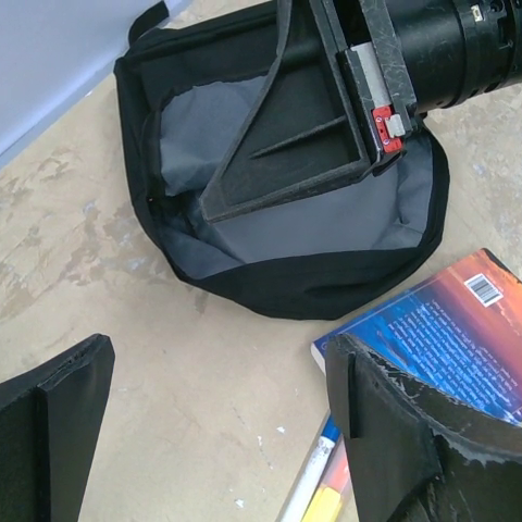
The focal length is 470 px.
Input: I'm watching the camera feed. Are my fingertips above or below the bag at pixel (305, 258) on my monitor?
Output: below
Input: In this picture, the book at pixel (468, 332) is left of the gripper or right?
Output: right
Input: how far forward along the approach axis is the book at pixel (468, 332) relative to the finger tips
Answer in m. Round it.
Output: 0.16 meters
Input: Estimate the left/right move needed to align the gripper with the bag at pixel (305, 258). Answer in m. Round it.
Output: right 0.06 meters
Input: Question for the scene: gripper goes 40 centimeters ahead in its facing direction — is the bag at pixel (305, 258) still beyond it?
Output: no
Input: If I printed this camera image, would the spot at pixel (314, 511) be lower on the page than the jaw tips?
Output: yes
